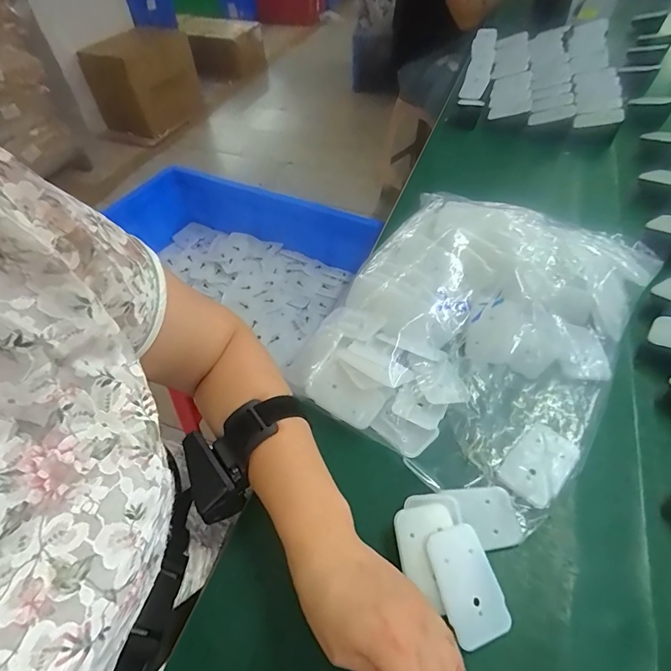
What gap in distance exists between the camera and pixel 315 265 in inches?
33.40

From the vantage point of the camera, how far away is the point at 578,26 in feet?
2.658

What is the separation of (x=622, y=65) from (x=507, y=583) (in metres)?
0.840

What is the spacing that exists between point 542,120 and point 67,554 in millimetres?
781

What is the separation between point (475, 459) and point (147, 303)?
11.11 inches

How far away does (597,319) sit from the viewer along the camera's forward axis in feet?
1.283

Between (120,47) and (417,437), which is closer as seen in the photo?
(417,437)

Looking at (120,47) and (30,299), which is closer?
(30,299)

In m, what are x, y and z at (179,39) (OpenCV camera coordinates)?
(-0.732, -1.395, 1.925)

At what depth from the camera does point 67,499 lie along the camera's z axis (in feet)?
0.616

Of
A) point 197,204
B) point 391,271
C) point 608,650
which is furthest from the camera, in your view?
point 197,204

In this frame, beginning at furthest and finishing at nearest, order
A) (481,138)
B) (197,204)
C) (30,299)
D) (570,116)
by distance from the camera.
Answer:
(197,204) > (481,138) > (570,116) > (30,299)

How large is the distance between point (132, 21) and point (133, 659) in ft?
7.551

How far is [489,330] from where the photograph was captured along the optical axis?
1.372 ft

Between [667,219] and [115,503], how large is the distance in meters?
0.606

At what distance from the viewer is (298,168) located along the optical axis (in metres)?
1.927

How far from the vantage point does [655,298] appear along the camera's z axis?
42.5 cm

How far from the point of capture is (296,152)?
1.984 meters

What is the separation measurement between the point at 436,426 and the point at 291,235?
1.945 ft

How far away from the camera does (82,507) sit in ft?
0.628

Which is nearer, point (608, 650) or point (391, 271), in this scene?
point (608, 650)

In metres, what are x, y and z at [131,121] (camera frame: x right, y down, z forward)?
(-0.959, -1.003, 1.917)

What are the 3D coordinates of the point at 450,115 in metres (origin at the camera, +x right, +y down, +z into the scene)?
(0.207, -0.398, 0.739)
